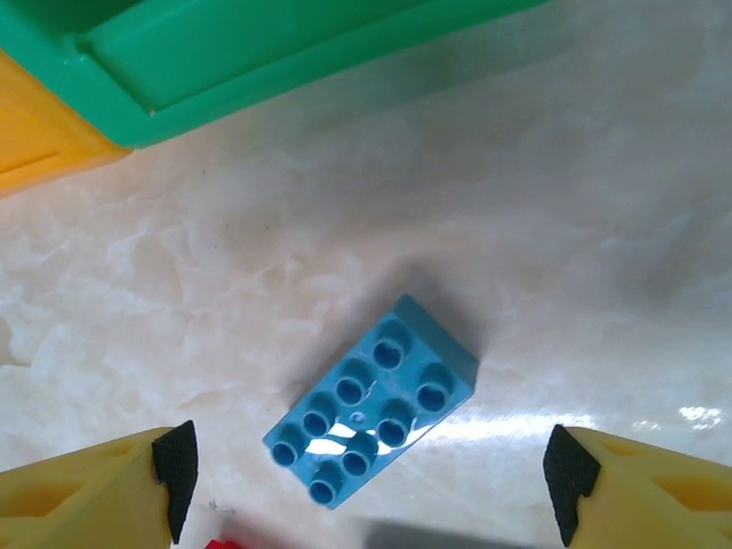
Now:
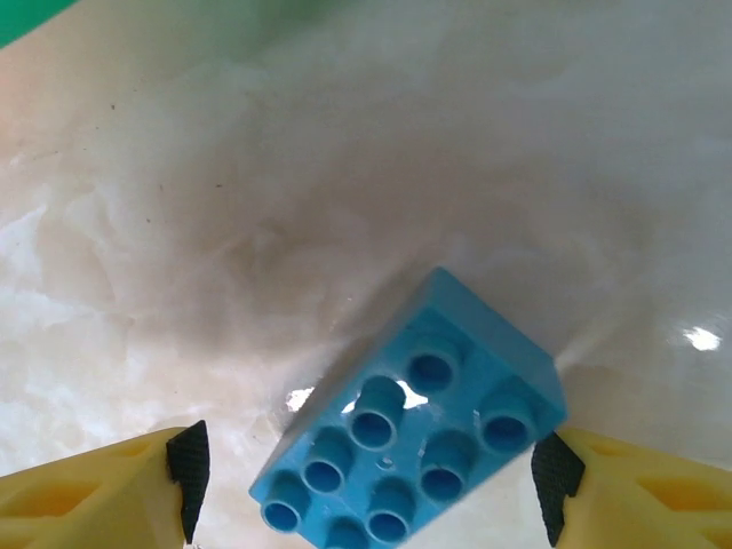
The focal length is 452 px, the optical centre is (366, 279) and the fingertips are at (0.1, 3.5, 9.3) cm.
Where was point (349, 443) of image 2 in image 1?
[334, 402]
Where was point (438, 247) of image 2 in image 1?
[407, 281]
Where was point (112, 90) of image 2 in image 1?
[205, 162]
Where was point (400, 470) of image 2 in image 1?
[367, 424]
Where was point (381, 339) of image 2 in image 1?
[361, 337]
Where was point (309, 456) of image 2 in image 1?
[307, 410]
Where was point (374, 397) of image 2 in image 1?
[352, 370]
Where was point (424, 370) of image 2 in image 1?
[384, 354]
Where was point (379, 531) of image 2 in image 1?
[349, 467]
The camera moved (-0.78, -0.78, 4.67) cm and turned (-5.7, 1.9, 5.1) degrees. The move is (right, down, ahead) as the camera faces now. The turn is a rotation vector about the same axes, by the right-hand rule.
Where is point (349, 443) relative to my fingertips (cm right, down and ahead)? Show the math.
In image 1: (334, 402)
Lens distortion: small
Corrected for the turn = (334, 402) rotated by (5.7, -1.9, -5.1) degrees = (329, 358)
Disparity in y = 358 - 443 = -85 px
Pixels from centre = 358 - 279 = 79 px
Depth = (focal length * move down - pixels from centre * move ahead) / disparity = (452 * (-0.78) - 79 * 4.67) / (-85) = (-352.56 - 368.93) / (-85) = -721.49 / (-85) = 8.5 cm
Right of the camera = (x - centre x) * depth / focal length = (349 - 366) * 8.5 / 452 = -0.3 cm
Down from the camera = (y - centre y) * depth / focal length = (443 - 279) * 8.5 / 452 = 3.1 cm
Offset = (right, down, depth) - fingertips = (-0.3, 3.1, 8.5) - (0.1, 3.5, 9.3) = (-0.4, -0.4, -0.8) cm
Would closing now pinch that exact spot? yes
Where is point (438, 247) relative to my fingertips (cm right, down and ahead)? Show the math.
In image 1: (407, 281)
Lens distortion: small
Corrected for the turn = (407, 281) rotated by (5.7, -1.9, -5.1) degrees = (390, 233)
Disparity in x = 390 - 438 = -48 px
Pixels from centre = 390 - 366 = 24 px
Depth = (focal length * move right - pixels from centre * move ahead) / disparity = (452 * (-0.78) - 24 * 4.67) / (-48) = (-352.56 - 112.08) / (-48) = -464.64 / (-48) = 9.7 cm
Right of the camera = (x - centre x) * depth / focal length = (438 - 366) * 9.7 / 452 = 1.5 cm
Down from the camera = (y - centre y) * depth / focal length = (247 - 279) * 9.7 / 452 = -0.7 cm
Offset = (right, down, depth) - fingertips = (1.5, -0.7, 9.7) - (0.1, 3.5, 9.3) = (1.4, -4.2, 0.4) cm
Would closing now pinch that exact spot? no
